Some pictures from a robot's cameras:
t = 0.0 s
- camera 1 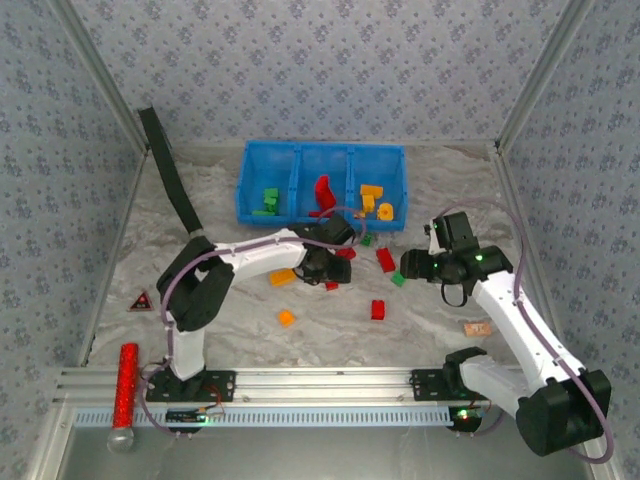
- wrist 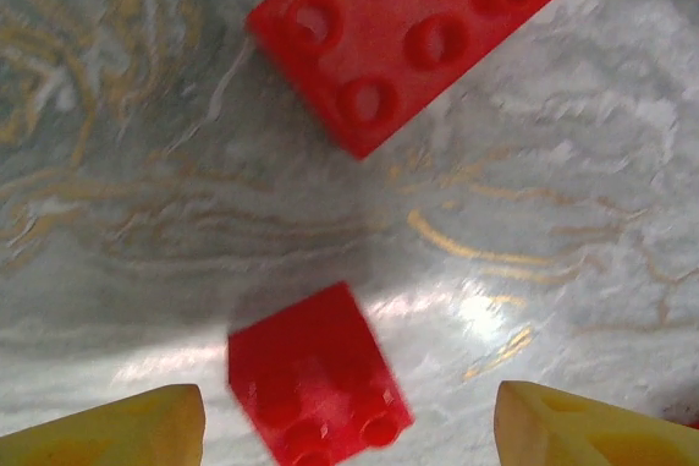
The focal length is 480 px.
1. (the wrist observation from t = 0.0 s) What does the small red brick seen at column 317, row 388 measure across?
31 mm
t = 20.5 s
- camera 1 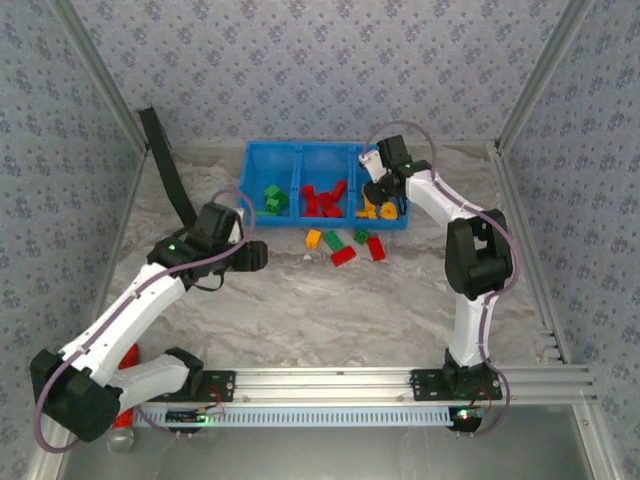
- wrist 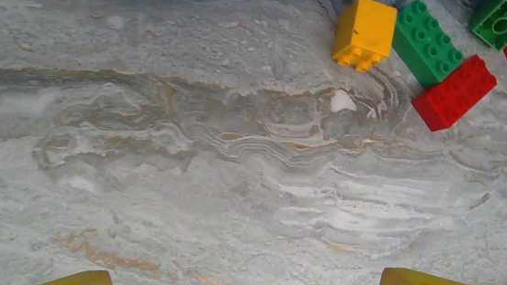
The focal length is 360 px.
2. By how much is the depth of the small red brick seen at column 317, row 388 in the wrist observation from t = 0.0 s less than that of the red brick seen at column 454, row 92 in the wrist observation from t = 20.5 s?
183 mm
